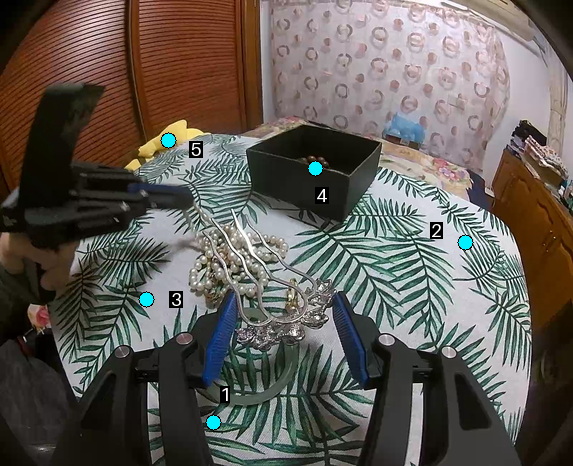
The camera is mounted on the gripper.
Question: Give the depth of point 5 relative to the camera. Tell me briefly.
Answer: About 63 cm from the camera.

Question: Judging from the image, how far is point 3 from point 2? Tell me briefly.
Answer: I get 34 cm.

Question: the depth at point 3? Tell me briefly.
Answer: 17 cm or so.

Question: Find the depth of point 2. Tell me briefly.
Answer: 20 cm, roughly.

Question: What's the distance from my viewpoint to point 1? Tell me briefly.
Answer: Approximately 10 cm.

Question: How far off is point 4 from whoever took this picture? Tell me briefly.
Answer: Point 4 sits about 20 cm away.

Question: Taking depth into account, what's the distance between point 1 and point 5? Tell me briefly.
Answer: Best guess: 80 cm.

